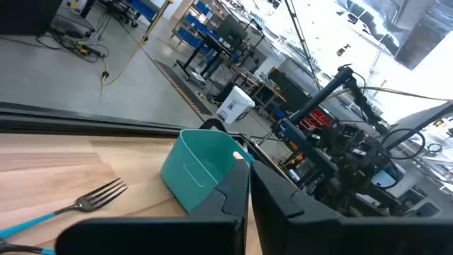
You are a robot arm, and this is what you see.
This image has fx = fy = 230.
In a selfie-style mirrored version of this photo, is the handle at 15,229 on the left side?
no
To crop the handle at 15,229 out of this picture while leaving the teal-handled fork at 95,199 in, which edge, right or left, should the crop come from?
left
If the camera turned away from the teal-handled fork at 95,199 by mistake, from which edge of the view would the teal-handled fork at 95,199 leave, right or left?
left
